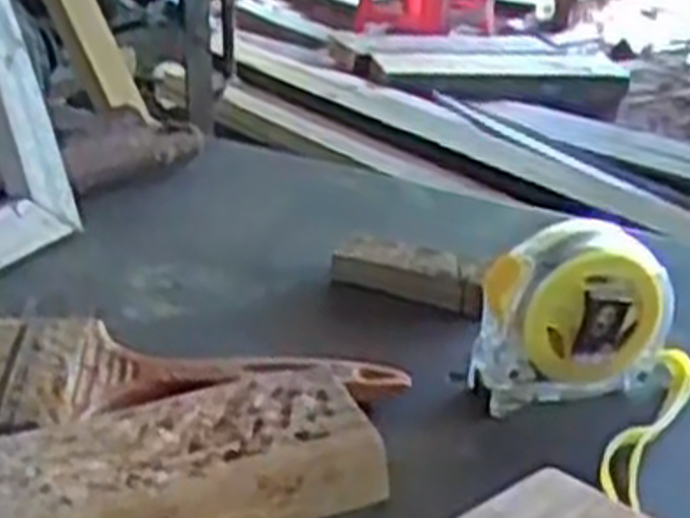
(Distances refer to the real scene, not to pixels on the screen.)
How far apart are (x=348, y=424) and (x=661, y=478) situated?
0.11 metres

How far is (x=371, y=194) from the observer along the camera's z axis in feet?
2.30

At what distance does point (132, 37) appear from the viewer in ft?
7.44

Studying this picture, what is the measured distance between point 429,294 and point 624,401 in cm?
10.3

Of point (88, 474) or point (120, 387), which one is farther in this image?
point (120, 387)

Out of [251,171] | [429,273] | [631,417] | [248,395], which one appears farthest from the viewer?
[251,171]

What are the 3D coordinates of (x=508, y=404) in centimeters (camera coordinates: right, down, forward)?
(6.1, 5.4, 48.7)

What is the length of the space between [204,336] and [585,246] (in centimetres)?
17.7

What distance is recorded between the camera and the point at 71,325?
518 mm

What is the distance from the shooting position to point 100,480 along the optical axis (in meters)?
0.40

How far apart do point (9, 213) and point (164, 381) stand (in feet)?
0.53

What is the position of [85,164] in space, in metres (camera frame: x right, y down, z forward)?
(-0.133, -0.049, 0.663)

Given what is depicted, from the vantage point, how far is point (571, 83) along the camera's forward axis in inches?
113.79

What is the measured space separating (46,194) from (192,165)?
10.6 centimetres

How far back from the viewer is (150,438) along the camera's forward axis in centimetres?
42.6

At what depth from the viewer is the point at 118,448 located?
42.1 cm

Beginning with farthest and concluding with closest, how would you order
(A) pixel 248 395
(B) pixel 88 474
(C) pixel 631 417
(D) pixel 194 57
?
(D) pixel 194 57 > (C) pixel 631 417 > (A) pixel 248 395 > (B) pixel 88 474

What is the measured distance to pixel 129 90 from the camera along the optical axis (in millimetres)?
1372

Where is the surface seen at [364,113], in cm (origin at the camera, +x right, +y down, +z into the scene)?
(3.8, -29.1, 260.7)

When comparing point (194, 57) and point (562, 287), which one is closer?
point (562, 287)

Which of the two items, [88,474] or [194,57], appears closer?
[88,474]

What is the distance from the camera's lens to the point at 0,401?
1.542ft

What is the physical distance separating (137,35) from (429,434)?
1.87 meters
